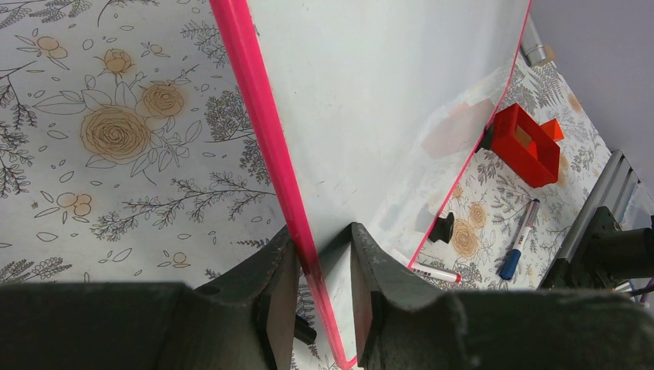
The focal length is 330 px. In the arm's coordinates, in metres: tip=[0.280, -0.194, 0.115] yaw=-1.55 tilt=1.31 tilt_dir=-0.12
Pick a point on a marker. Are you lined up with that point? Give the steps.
Marker: at (507, 271)
Where the gripper would land if lowered vertically: (323, 230)
Gap right in the picture ≈ 0.278 m
Gap up in the picture ≈ 0.016 m (measured in the arm's xy plane; from this camera angle, the point appears below the landing spot)
Picture right, in the arm's axes = (cos(yaw), sin(yaw)) = (cos(-1.55), sin(-1.55)) = (0.021, -1.000)
Picture up, in the arm's axes = (-sin(yaw), cos(yaw)) = (1.000, 0.021)
Move = gap right * picture right + gap up * picture up = 0.278 * (0.021, -1.000) + 0.016 * (1.000, 0.021) = (0.022, -0.278) m
Goal = tip + move = (0.280, -0.194) + (0.022, -0.278) = (0.302, -0.472) m
Distance to move = sqrt(0.022^2 + (-0.278)^2) = 0.279 m
Lined up (within 0.02 m)? 0.279 >= 0.02, so no
